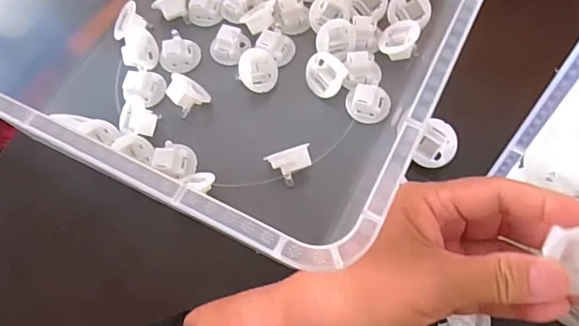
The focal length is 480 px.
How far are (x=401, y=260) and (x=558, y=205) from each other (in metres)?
0.074

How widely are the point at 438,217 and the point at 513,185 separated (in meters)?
0.037

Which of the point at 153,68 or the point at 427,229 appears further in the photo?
the point at 153,68

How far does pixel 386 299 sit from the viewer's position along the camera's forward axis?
20.1 cm

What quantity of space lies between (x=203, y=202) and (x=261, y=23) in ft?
0.794

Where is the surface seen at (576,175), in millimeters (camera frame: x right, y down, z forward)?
(149, 6, 250)

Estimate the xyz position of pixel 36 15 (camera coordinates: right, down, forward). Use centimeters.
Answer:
(-21.4, -12.5, 40.6)

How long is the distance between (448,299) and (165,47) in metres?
0.284

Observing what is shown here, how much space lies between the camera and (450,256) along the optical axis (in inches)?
8.40

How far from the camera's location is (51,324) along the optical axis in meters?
0.333

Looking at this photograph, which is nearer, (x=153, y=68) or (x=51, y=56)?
(x=153, y=68)

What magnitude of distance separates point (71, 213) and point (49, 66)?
151 mm

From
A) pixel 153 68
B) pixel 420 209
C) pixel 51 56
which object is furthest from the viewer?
pixel 51 56

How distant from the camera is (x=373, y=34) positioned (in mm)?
385

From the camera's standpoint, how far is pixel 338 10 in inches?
15.51

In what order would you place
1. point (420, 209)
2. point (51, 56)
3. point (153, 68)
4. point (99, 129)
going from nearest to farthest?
point (420, 209), point (99, 129), point (153, 68), point (51, 56)

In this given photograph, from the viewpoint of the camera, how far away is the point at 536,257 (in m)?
0.210

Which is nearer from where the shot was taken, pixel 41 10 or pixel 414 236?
pixel 414 236

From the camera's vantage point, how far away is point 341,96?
36.8 centimetres

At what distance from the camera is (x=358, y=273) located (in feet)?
0.687

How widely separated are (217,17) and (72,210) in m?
0.194

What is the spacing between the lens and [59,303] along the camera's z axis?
1.108ft

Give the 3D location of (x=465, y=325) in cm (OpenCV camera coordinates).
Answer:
(9.9, 9.1, 27.0)
